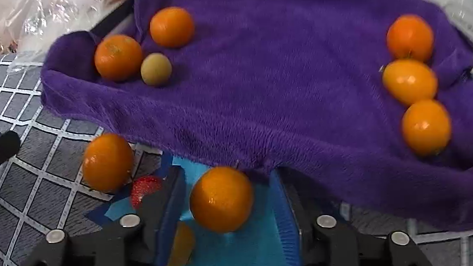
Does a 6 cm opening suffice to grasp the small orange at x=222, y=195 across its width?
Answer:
yes
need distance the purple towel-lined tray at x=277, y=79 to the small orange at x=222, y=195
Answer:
Looks like 9.8 cm.
